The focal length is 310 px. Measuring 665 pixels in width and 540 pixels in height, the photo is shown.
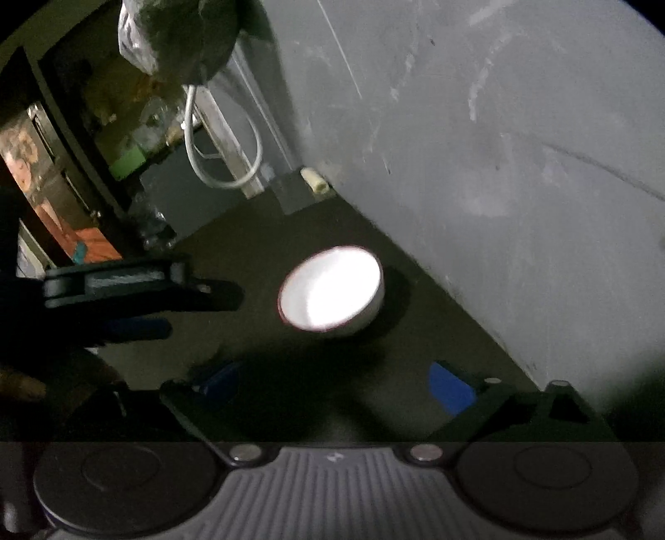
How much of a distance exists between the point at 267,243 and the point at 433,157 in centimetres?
28.1

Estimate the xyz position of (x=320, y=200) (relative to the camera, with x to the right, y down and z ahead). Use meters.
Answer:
(-0.022, -0.120, 0.423)

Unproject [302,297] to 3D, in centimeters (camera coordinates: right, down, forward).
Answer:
(-2.7, 1.0, 24.9)

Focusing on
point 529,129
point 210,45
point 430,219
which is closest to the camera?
point 529,129

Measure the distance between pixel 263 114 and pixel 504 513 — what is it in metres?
0.756

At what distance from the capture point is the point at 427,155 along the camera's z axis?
15.9 centimetres

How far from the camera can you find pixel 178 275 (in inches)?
5.30

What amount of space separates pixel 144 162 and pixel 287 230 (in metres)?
1.759

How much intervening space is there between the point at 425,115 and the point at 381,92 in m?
0.042

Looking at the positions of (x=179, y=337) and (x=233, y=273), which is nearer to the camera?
(x=179, y=337)

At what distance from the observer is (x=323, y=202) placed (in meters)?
0.415

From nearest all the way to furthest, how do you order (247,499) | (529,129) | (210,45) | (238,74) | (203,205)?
(247,499) → (529,129) → (210,45) → (238,74) → (203,205)

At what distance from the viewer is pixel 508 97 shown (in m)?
0.080

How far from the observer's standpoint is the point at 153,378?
11.37 inches

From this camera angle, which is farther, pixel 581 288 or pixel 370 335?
pixel 370 335

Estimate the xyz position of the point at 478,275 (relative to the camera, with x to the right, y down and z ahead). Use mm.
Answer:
(88, -6, 177)

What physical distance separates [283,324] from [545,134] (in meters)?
0.246

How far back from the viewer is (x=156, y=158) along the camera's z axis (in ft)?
5.240

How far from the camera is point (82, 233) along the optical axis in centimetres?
129.1

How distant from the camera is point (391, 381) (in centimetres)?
19.5

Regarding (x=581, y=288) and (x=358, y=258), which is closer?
(x=581, y=288)

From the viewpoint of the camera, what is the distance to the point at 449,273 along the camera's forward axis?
8.53 inches

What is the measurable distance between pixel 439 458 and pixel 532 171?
0.101 meters
